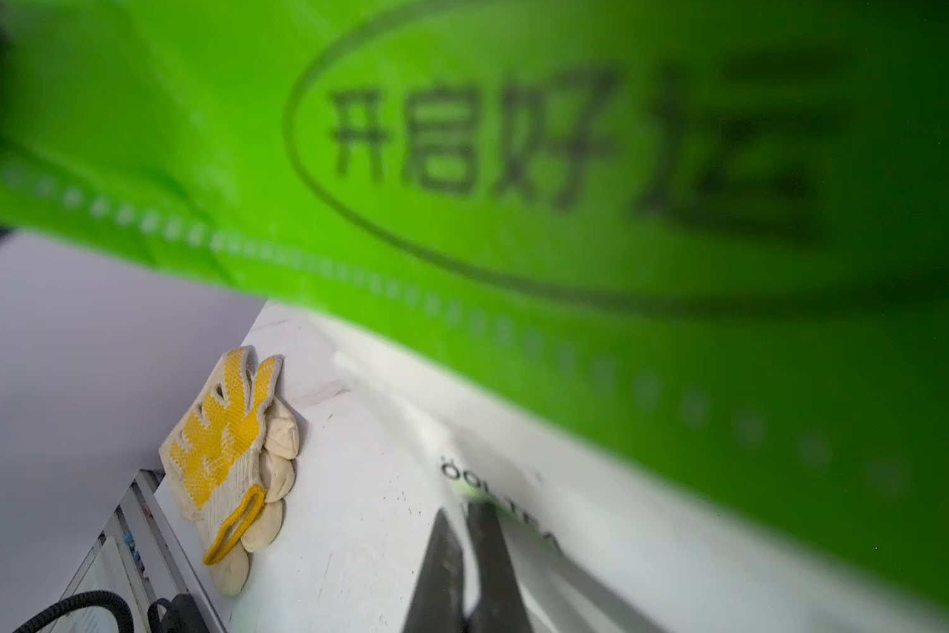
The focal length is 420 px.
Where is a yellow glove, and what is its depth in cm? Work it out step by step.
Location: (211, 448)
Opposite edges: (204, 542), (227, 353)
Apparent span = sqrt((227 - 204)^2 + (542 - 353)^2) = 190 px
Physical span: about 18.6 cm
Depth = focal length * physical span / apparent span = 420 * 18.6 / 190 = 41.1 cm
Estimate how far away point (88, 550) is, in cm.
50.1
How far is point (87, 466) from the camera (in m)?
0.49
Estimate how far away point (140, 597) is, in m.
0.41
